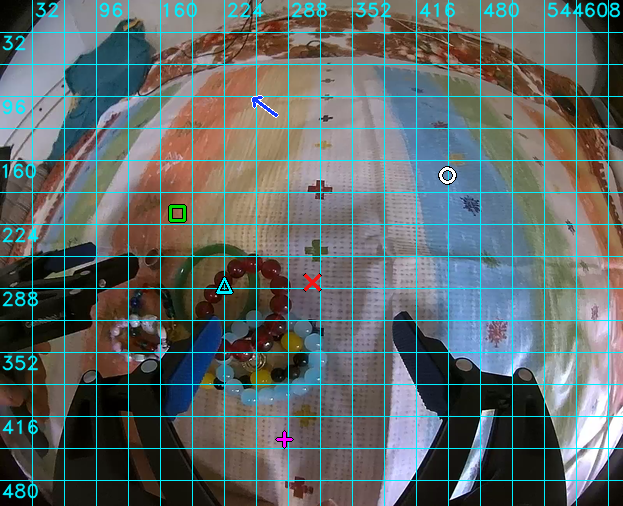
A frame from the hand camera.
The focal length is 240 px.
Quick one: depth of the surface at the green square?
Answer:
20.6 cm.
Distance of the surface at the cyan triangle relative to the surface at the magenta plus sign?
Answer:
11.3 cm.
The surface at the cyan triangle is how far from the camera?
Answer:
15.8 cm.
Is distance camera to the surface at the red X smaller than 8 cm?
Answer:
No.
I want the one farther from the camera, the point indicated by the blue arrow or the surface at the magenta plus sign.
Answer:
The point indicated by the blue arrow.
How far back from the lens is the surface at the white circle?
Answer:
19.8 cm.
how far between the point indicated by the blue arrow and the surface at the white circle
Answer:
27.7 cm.
